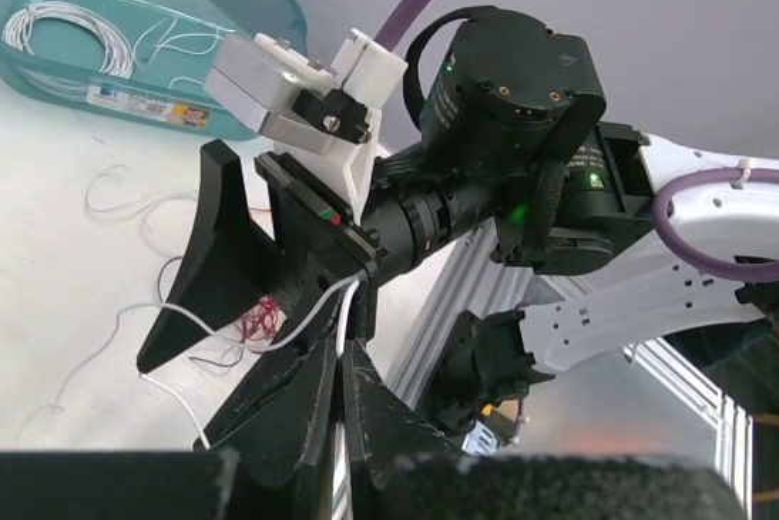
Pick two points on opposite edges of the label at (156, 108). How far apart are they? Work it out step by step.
Actual size ~ 12.5 cm
Edge pixels: (87, 92), (208, 120)
Size in the image = sqrt((208 - 87)**2 + (120 - 92)**2) = 124 px
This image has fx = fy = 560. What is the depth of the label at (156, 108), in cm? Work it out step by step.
Distance from the camera = focal length * actual size / size in the image = 560 * 12.5 / 124 = 56.5 cm
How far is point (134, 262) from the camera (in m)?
0.57
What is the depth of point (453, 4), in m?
0.69
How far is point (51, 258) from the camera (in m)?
0.53
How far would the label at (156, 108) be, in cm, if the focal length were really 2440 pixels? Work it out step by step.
Distance from the camera = focal length * actual size / size in the image = 2440 * 12.5 / 124 = 246.0 cm
